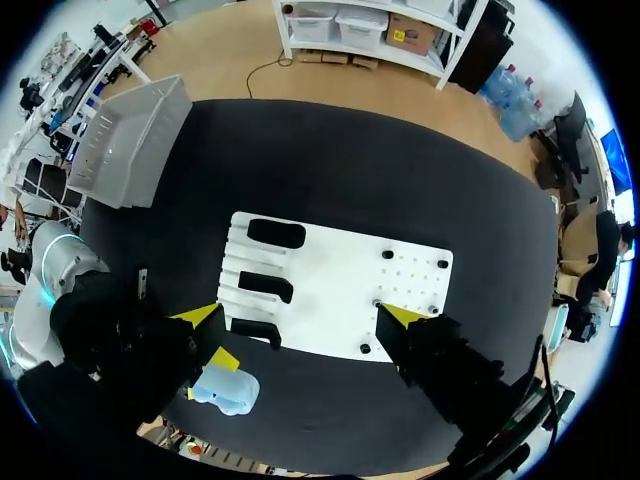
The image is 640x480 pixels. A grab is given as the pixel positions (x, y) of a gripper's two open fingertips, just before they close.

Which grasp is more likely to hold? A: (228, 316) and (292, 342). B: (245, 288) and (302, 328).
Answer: A

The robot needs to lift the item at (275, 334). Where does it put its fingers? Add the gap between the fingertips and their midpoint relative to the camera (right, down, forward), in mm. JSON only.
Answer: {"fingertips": [[257, 342], [262, 313]], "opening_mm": 42, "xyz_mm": [-58, 116, 235]}

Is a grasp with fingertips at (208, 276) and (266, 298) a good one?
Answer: No

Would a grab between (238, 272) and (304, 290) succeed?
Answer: Yes

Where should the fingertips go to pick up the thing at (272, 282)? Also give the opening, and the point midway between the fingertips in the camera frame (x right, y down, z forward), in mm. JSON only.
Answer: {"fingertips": [[266, 300], [272, 266]], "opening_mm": 42, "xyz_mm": [-44, 59, 240]}

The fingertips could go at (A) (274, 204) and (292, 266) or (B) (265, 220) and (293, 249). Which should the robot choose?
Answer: A

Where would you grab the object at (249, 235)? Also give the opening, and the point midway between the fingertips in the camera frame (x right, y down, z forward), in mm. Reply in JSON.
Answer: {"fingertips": [[274, 255], [283, 214]], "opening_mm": 48, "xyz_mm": [-33, 2, 245]}

